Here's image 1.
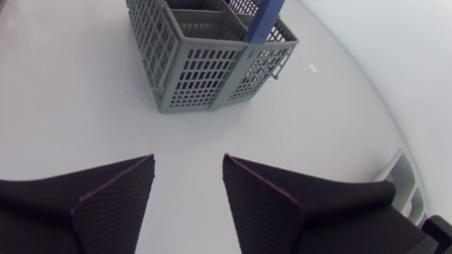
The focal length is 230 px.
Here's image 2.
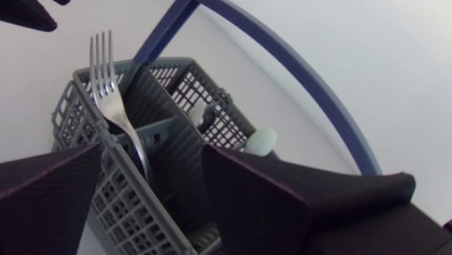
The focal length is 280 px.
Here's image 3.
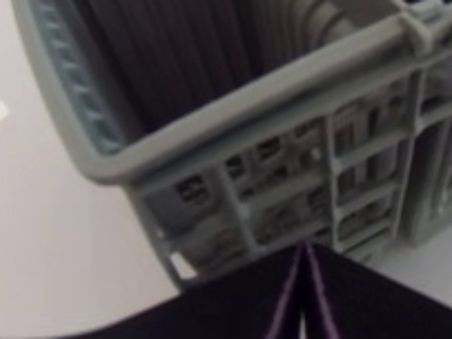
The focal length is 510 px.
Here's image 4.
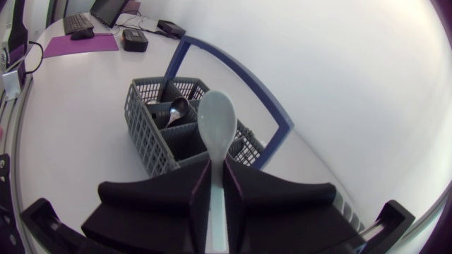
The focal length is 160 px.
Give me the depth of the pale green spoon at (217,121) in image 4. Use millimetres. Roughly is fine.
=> 96
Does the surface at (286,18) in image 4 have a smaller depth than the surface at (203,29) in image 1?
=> no
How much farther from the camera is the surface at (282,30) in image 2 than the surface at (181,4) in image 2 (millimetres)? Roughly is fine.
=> 495
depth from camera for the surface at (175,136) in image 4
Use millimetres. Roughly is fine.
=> 223
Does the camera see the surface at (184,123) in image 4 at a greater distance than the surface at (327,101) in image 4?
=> no
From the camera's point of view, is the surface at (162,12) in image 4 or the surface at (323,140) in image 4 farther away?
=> surface at (162,12) in image 4
